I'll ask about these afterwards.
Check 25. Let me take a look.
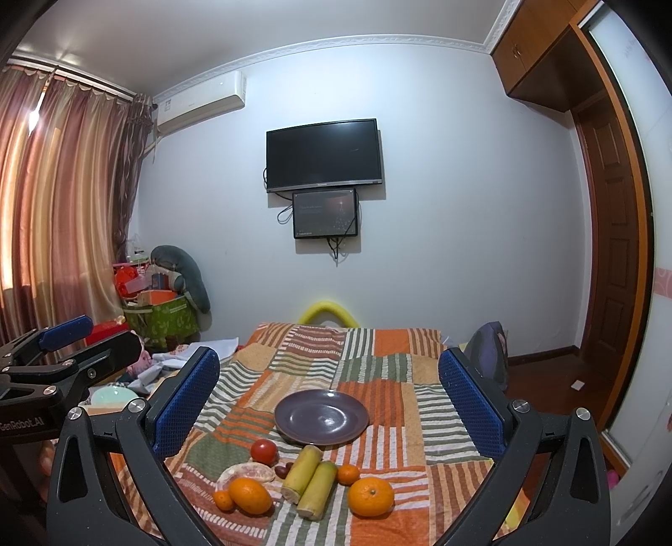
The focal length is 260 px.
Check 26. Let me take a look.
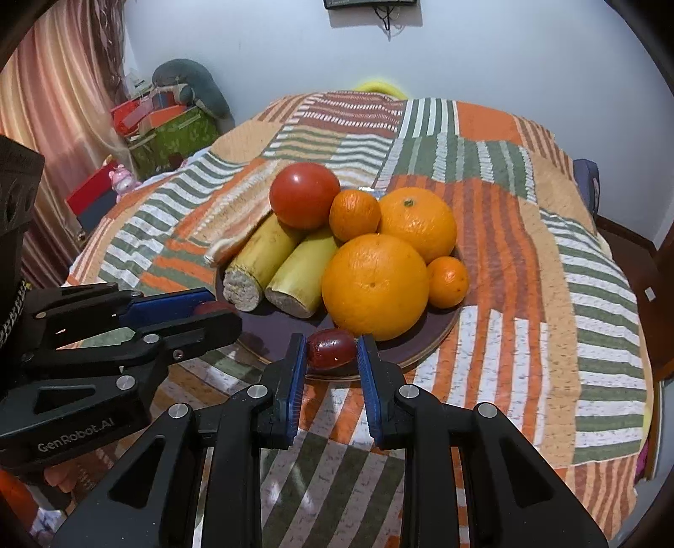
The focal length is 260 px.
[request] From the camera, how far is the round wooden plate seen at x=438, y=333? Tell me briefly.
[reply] Approximately 0.149 meters.
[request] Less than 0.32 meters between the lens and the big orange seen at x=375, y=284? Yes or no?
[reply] yes
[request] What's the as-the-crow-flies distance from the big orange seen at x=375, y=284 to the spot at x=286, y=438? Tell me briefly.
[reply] 0.090 meters or so.
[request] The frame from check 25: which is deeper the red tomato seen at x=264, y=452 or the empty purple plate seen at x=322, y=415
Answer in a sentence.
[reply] It would be the empty purple plate.
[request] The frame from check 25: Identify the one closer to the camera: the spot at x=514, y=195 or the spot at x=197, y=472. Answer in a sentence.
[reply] Pretty sure it's the spot at x=197, y=472.
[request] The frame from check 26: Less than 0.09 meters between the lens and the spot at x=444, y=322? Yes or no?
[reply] no
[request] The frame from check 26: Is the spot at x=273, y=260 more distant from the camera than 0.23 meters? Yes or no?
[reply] no
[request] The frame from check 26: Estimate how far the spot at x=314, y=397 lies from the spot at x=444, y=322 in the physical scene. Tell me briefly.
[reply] Just about 0.094 meters.
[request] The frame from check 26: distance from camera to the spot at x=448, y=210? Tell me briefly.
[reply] Around 0.170 meters.
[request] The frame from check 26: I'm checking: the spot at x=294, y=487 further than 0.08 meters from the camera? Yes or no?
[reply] yes
